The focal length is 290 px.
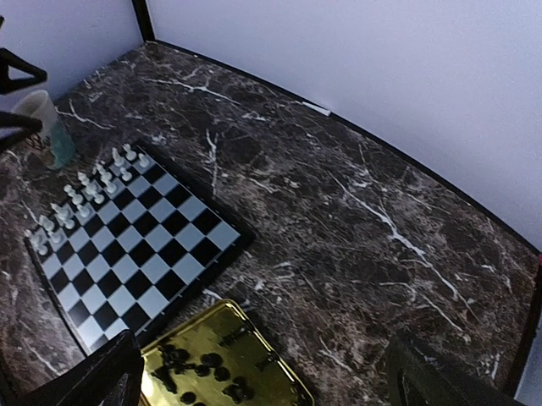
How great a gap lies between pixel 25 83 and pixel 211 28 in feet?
1.48

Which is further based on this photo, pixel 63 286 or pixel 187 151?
pixel 187 151

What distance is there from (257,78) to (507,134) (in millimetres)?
513

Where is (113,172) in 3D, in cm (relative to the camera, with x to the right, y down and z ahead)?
(-24.9, -5.2, 43.9)

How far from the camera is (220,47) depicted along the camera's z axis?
0.62m

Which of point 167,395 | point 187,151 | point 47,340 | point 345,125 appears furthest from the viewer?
point 345,125

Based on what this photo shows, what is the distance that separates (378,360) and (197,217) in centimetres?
30.3

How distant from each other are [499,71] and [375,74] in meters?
0.20

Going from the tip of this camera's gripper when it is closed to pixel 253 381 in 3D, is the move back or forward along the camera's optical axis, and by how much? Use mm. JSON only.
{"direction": "forward", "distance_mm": 201}

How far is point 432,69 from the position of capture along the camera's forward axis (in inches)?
13.80

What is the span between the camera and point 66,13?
0.52m

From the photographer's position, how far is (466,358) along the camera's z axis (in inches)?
11.37

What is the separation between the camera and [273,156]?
1.542 ft

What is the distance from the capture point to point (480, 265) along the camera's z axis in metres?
0.36

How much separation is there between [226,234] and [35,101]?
437 millimetres

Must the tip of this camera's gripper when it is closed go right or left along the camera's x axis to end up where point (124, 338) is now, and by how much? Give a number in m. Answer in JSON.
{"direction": "left", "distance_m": 0.048}

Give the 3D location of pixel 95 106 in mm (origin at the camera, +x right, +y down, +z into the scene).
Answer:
(-388, -224, 568)

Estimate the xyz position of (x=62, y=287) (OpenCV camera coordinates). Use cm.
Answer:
(-28.8, 11.9, 33.6)

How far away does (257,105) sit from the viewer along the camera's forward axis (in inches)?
21.22

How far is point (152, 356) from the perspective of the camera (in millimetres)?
306

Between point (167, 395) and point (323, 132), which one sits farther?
point (323, 132)

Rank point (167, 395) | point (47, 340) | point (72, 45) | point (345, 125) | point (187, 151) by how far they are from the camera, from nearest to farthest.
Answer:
point (167, 395)
point (47, 340)
point (187, 151)
point (345, 125)
point (72, 45)

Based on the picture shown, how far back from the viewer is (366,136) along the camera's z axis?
1.684ft

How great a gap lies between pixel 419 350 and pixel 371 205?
0.37m

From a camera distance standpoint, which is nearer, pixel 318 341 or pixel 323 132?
pixel 318 341

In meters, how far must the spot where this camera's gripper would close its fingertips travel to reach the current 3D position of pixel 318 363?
0.26

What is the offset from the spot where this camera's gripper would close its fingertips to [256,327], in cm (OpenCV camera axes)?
(-0.9, 9.7, 23.5)
